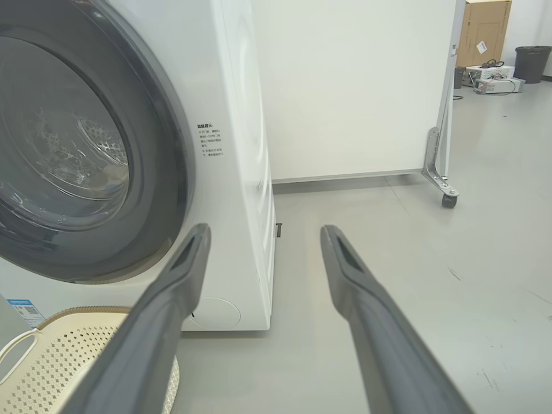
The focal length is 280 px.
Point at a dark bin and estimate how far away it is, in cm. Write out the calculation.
Pixel: (532, 55)
Edge pixels: (515, 63), (545, 65)
Size in pixels = √((545 − 515)² + (65 − 63)²) = 30 px
Physical size ≈ 23.8 cm
Depth = focal length × physical size ÷ size in pixels = 280 × 23.8 ÷ 30 = 222.1 cm
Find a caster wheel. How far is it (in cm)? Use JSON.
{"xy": [447, 200], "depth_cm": 88.4}
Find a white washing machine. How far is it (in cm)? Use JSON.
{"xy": [77, 128], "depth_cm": 39.5}
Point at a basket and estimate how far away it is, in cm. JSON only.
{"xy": [41, 381], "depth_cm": 48.0}
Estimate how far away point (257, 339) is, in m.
0.57
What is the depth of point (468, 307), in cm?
57.9
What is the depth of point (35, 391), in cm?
46.6
